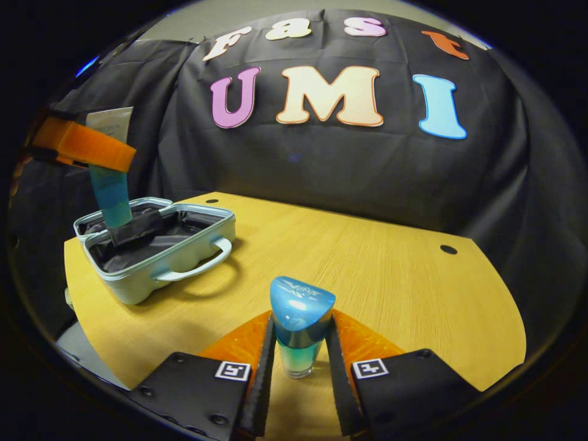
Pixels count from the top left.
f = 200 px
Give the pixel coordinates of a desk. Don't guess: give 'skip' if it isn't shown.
[375, 269]
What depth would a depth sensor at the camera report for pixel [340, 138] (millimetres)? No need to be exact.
The camera is 636 millimetres from pixel [340, 138].
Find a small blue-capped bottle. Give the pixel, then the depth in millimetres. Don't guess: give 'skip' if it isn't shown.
[300, 324], 97 millimetres
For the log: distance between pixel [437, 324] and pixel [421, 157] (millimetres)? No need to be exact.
Estimated: 596 millimetres.
